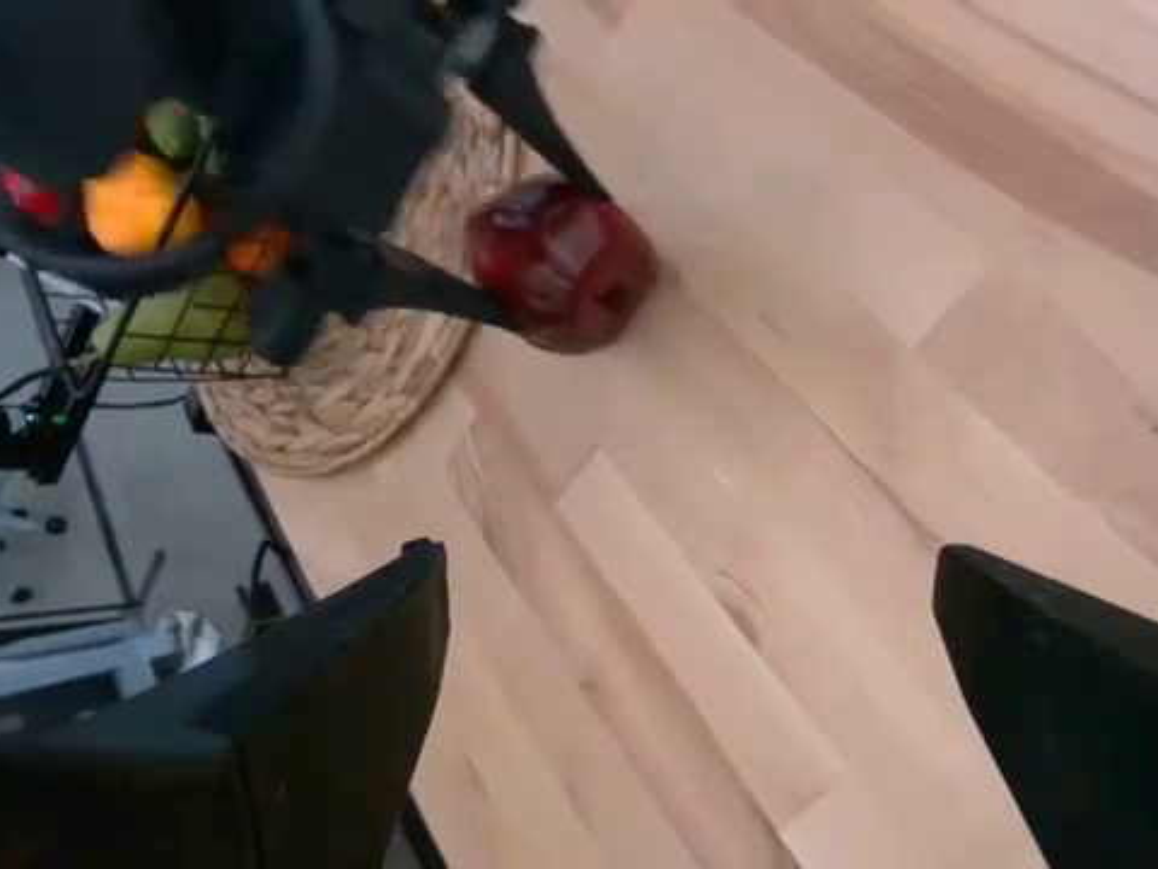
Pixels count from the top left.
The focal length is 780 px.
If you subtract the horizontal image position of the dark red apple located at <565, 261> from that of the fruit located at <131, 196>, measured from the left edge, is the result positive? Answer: No
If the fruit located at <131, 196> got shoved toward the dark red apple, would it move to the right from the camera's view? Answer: Yes
